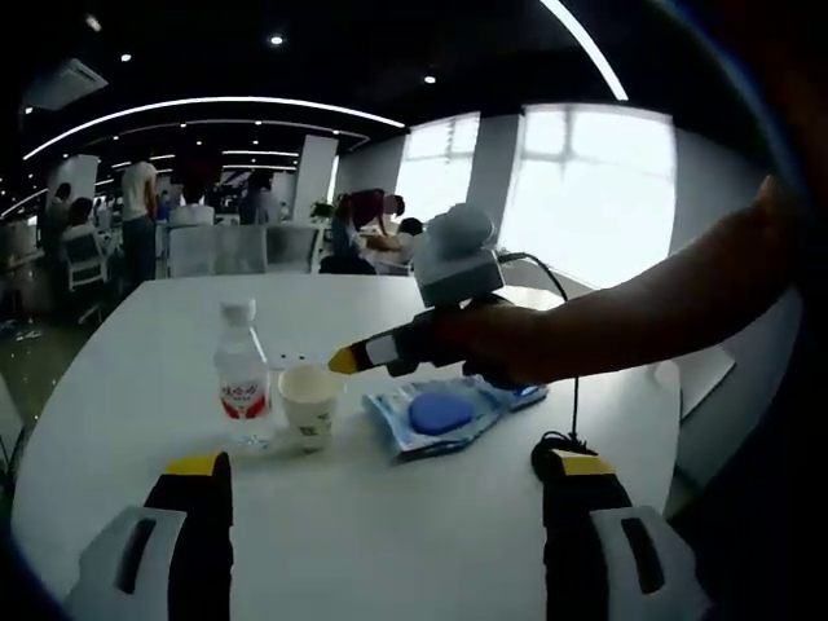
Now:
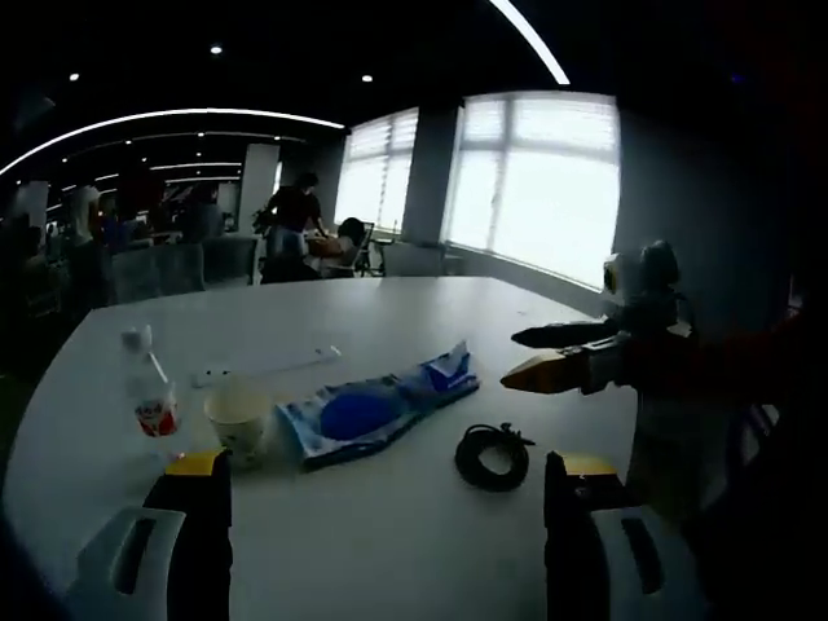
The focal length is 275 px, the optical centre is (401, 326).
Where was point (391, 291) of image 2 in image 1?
hidden
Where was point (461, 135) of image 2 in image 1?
[522, 144]
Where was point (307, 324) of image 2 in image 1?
[381, 317]
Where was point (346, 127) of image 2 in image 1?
[406, 126]
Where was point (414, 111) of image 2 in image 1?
[475, 116]
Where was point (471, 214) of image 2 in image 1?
[531, 223]
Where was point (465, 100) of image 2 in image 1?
[525, 108]
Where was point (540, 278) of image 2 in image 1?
[592, 295]
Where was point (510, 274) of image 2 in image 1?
[562, 288]
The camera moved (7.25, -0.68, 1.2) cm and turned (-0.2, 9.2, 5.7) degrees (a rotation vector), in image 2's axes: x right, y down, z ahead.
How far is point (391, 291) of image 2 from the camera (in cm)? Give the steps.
In image 1: hidden, so can't triangulate
Estimated depth ~ 96.5 cm
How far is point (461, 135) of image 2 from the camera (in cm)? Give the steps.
In image 1: (522, 144)
Lens distortion: too large to triangulate
Estimated depth ~ 235.8 cm
